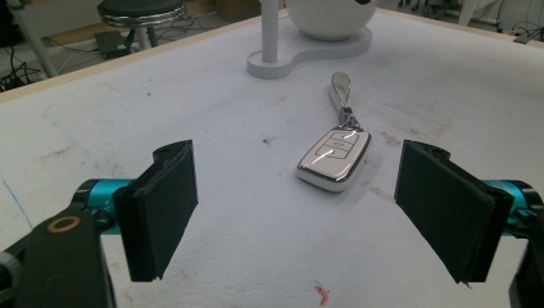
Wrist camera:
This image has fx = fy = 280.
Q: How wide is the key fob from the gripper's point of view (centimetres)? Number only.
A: 4
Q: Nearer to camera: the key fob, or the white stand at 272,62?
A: key fob
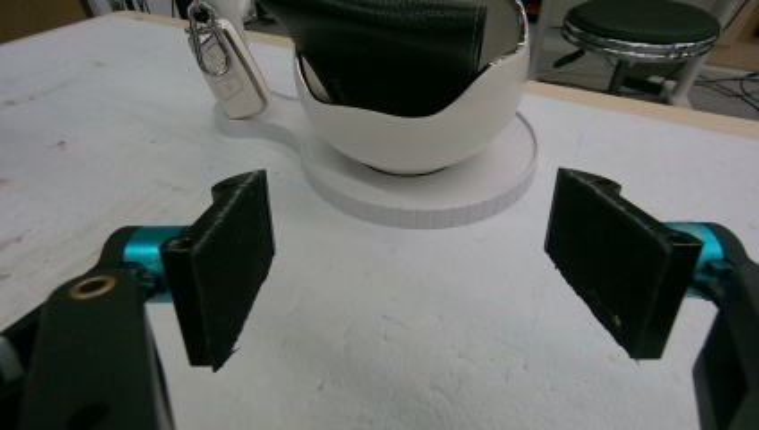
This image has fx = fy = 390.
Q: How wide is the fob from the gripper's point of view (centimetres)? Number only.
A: 4
